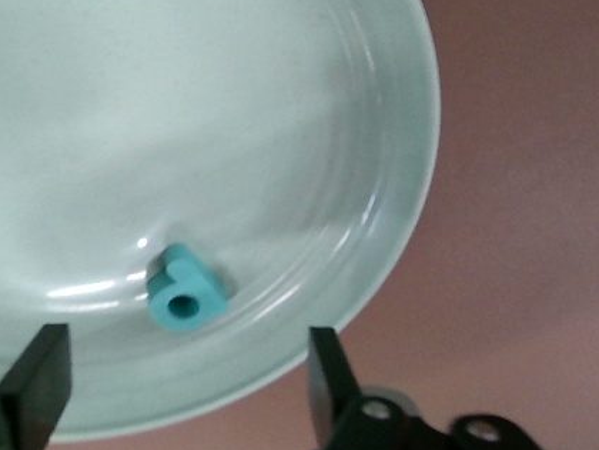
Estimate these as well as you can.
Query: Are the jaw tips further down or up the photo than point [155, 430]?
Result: The jaw tips are further up in the photo.
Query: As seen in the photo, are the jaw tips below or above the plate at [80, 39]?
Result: The jaw tips appear below the plate at [80, 39] in the photo.
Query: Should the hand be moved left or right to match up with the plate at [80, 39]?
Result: The plate at [80, 39]? left.
